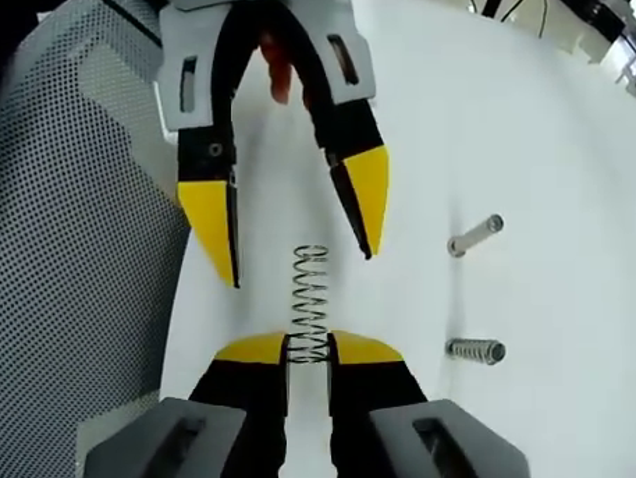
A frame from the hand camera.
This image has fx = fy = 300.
Is distance camera to the surface at (130, 80) smaller than 10 inches? Return a boolean.
true

Could you tell me how far apart the surface at (414, 108) and the surface at (155, 173) really are, in inches?
about 9.6 inches

How far is the surface at (479, 169) from where the picture was taken, in inches?
about 9.4 inches

